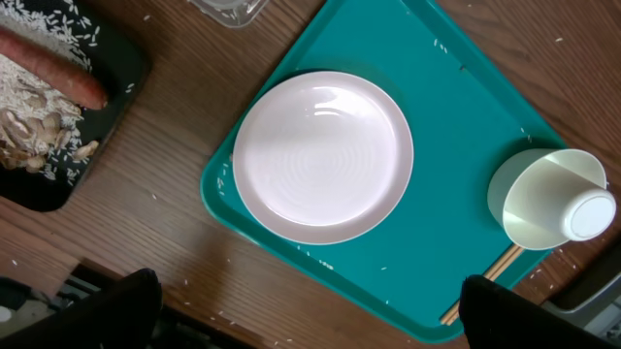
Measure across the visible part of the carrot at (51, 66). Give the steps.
True size ~ 2.3 cm
Edge pixels: (43, 79), (59, 56)
Size in the image = sqrt((59 - 43)**2 + (79 - 56)**2) = 28 px
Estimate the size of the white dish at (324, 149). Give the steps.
True size ~ 19.0 cm
Edge pixels: (234, 158), (412, 158)
Size in the image = 412 - 234 = 178 px
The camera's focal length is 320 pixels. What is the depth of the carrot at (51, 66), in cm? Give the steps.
Distance = focal length * true size / size in the image = 320 * 2.3 / 28 = 26.3 cm
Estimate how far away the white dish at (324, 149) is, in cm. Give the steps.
Distance = focal length * true size / size in the image = 320 * 19.0 / 178 = 34.2 cm
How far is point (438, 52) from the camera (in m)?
0.318
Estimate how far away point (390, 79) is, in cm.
32.2
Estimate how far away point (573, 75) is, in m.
0.345
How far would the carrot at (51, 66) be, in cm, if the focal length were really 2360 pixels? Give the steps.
Distance = focal length * true size / size in the image = 2360 * 2.3 / 28 = 193.9 cm
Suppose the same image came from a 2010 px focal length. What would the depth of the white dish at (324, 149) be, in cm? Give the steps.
Distance = focal length * true size / size in the image = 2010 * 19.0 / 178 = 214.6 cm
